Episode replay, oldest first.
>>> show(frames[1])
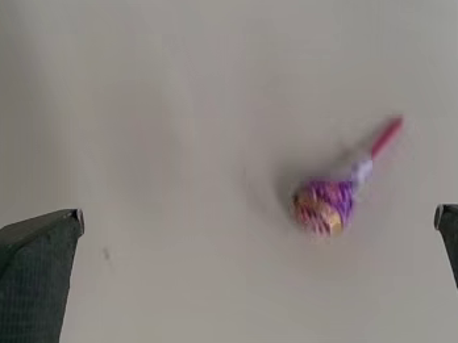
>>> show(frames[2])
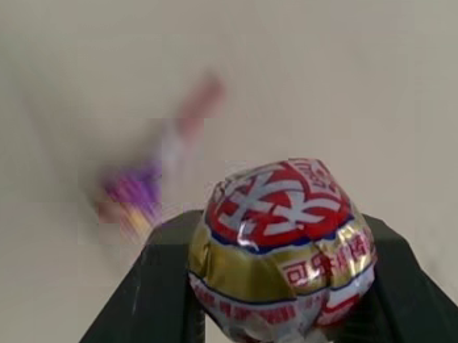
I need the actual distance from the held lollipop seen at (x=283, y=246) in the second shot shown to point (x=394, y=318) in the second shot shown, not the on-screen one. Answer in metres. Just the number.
0.016

